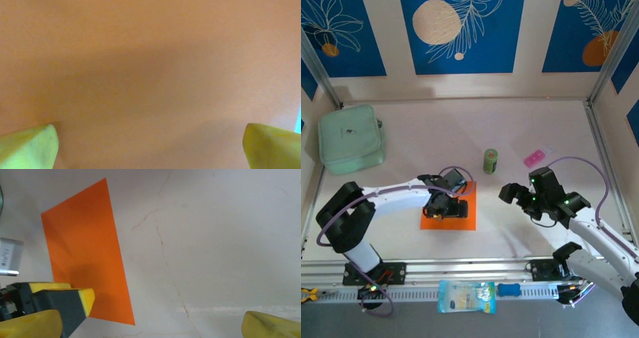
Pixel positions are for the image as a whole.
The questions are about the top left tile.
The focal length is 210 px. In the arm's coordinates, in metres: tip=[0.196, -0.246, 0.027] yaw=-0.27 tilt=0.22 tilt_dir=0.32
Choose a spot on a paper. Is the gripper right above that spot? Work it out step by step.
Paper: at (146, 36)
Spot straight below the gripper: (144, 115)
Offset right in the image ~ 0.002 m
Offset up in the image ~ 0.042 m
Image right, in the arm's axes = (cos(yaw), sin(yaw)) = (cos(-0.27), sin(-0.27)) = (0.964, -0.267)
Image up, in the arm's axes = (-sin(yaw), cos(yaw)) = (0.267, 0.964)
Move = offset right * image right + offset up * image up = 0.002 * (0.964, -0.267) + 0.042 * (0.267, 0.964) = (0.013, 0.040) m
Target = tip + move = (0.196, -0.246) + (0.013, 0.040) = (0.209, -0.206) m
Length of the move = sqrt(0.013**2 + 0.040**2) = 0.042 m
Lined up (within 0.02 m)? 0.042 >= 0.02, so no
